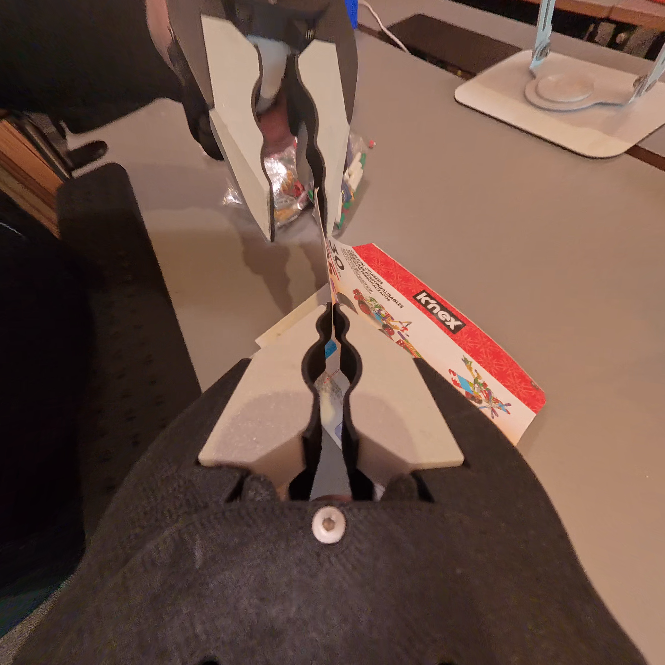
Is the point at <130, 587> further away from the camera than the table seen at <504, 223>?
no

Compared to the point at <444, 71>, how much farther from the lens is the point at <360, 19> (centimeters)?
13.5 cm

Which one's nearer, the point at <3, 198> or the point at <2, 418>?
the point at <2, 418>

What's the as-the-crow-flies distance from the table seen at <504, 223> to the instruction booklet seen at <442, 324> (centimeters)?
13.9 cm

Is the point at <236, 233> more in the foreground than the instruction booklet seen at <442, 324>?
no

I'd like the distance from the camera to the point at <72, 561>. Answer in centimeters.
26.4 cm

